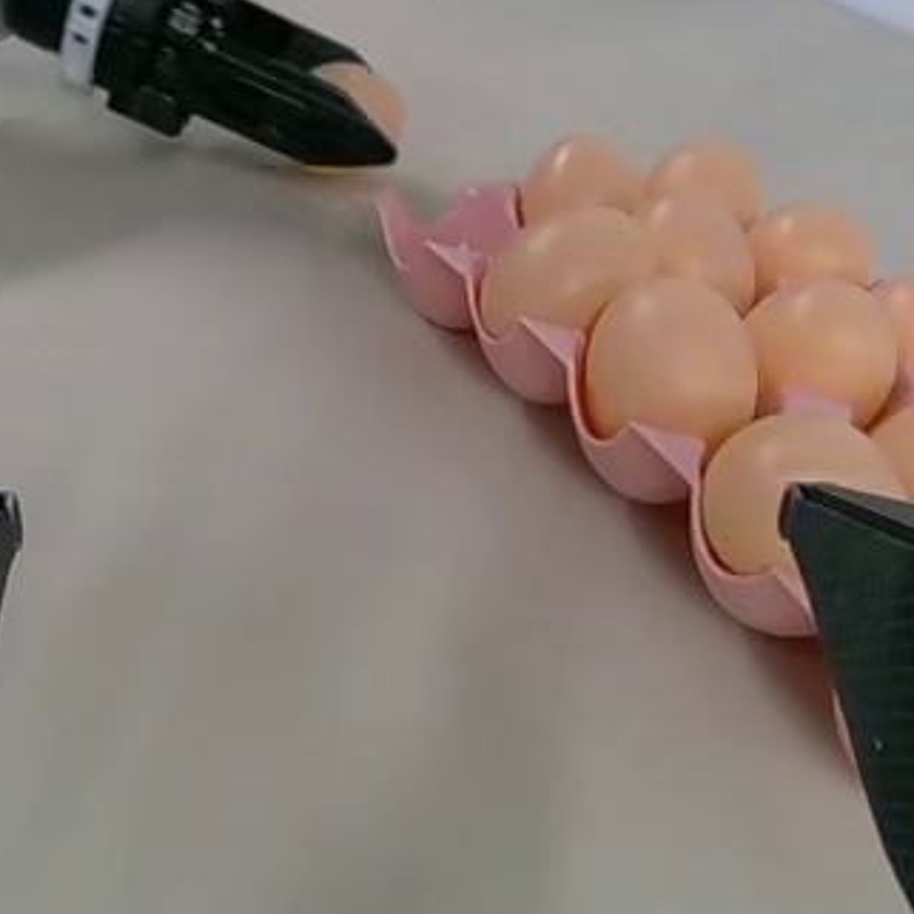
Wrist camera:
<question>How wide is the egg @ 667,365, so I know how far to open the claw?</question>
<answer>3.8 cm</answer>
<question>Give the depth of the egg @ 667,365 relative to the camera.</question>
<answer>25.6 cm</answer>
